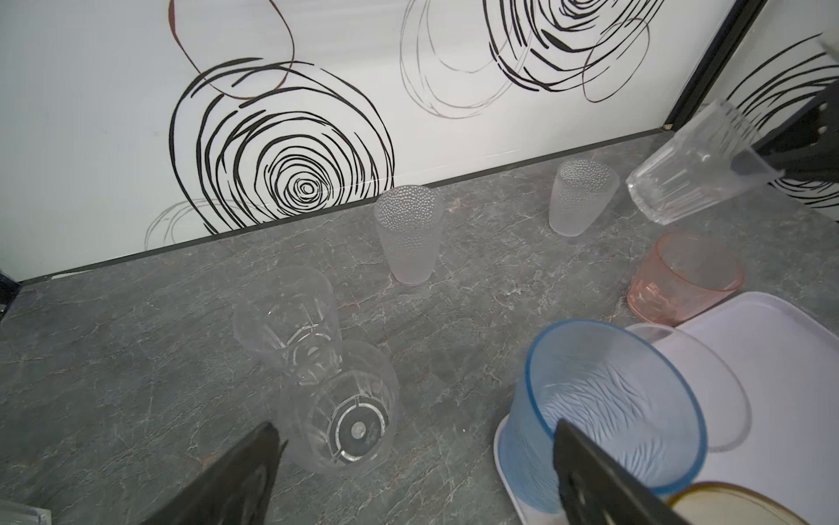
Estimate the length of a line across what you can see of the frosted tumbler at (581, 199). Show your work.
Actual span ~ 6.7 cm
Edges: (553, 186), (603, 209)
Span in the image = sqrt((603 - 553)**2 + (209 - 186)**2) = 55 px
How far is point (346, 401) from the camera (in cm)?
29.0
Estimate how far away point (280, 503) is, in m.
0.243
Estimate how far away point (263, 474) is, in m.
0.084
